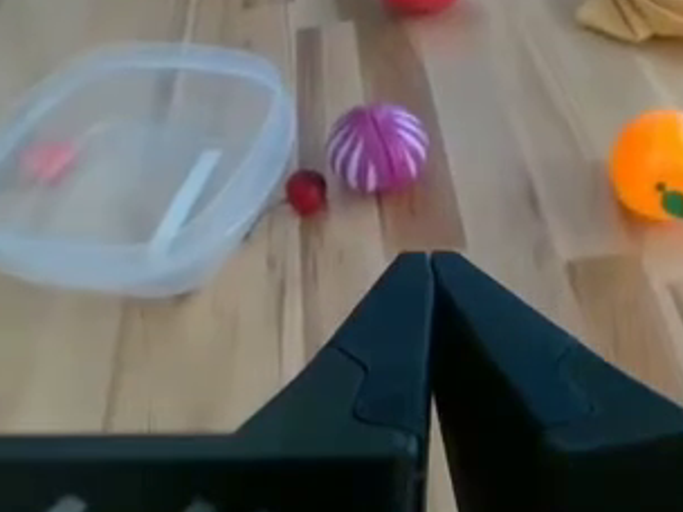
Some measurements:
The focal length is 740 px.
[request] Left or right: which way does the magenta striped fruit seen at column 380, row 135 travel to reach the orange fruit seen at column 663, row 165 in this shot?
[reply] right
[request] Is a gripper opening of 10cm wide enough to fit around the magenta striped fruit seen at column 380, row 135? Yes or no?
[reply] yes
